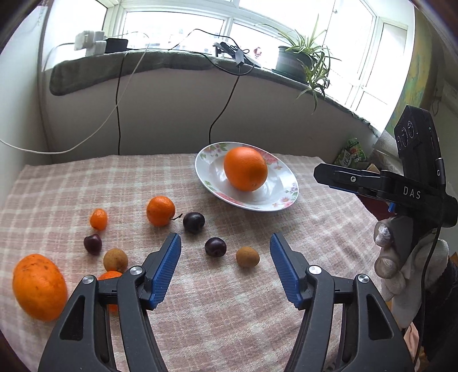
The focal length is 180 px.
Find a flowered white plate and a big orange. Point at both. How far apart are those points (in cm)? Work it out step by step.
Flowered white plate: at (282, 197), depth ≈ 27.2 cm
Big orange: at (245, 168), depth ≈ 24.3 cm
Offset across the image ≈ 7.6 cm
Depth offset = 27.2 − 24.3 = 2.9 cm
Total distance = √(offset across the image² + depth offset²) = √(7.6² + 2.9²) = 8.1 cm
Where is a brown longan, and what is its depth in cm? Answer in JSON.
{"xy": [248, 257], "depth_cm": 18.5}
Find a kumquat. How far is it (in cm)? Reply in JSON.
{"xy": [98, 219], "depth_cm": 17.2}
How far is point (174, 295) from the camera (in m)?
0.151
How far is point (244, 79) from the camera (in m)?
0.393
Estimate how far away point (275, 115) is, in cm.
50.2
